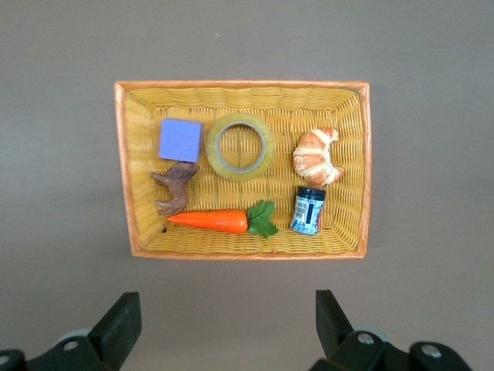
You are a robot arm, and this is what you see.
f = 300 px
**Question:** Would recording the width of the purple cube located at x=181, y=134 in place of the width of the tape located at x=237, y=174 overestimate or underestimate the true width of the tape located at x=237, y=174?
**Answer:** underestimate

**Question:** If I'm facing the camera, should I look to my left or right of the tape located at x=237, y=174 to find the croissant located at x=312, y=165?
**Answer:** left

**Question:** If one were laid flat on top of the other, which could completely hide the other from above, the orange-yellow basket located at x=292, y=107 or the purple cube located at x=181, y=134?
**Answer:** the orange-yellow basket

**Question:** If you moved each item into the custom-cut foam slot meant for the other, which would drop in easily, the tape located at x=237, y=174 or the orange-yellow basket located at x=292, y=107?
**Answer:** the tape

